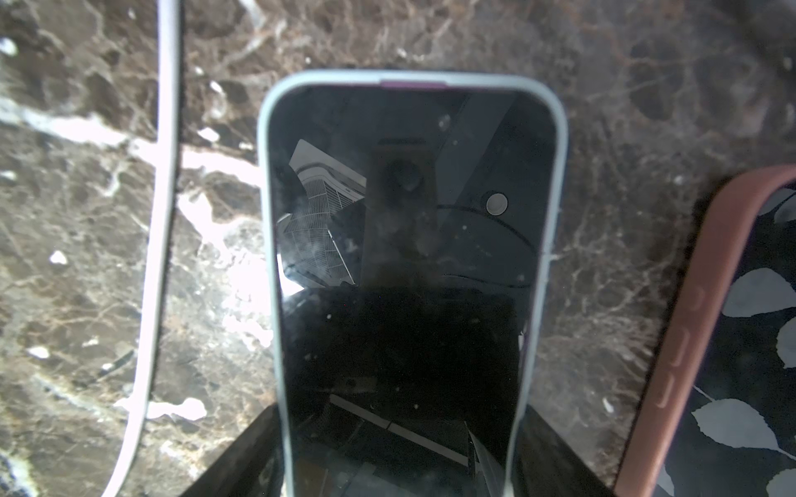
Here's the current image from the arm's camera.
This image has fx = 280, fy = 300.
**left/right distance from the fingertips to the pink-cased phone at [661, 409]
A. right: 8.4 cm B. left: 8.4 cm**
A

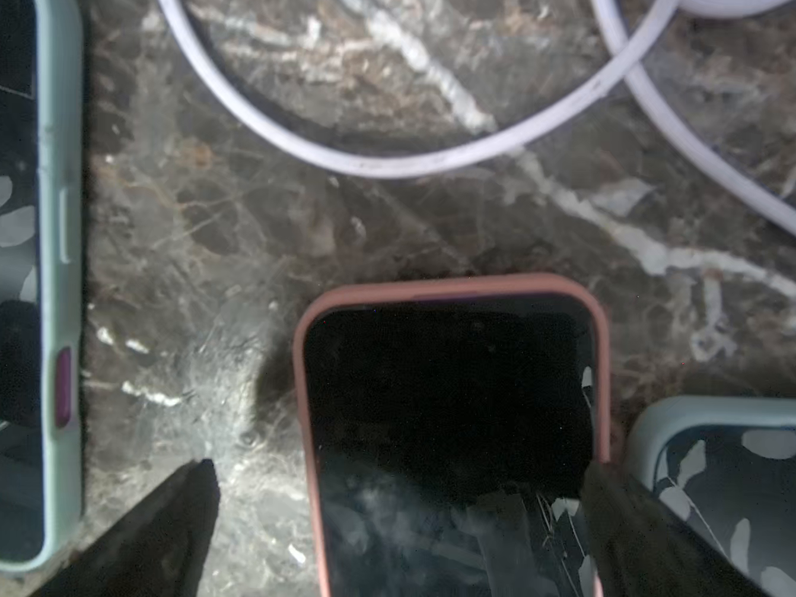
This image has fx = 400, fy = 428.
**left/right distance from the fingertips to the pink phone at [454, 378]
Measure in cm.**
Right: 1.4 cm

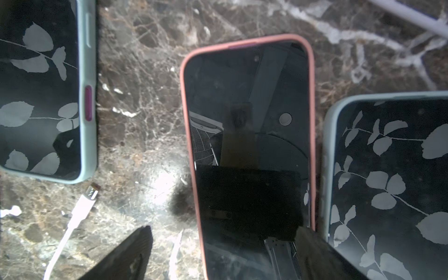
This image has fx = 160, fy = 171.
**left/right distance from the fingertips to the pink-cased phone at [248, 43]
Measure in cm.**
Right: 1.4 cm

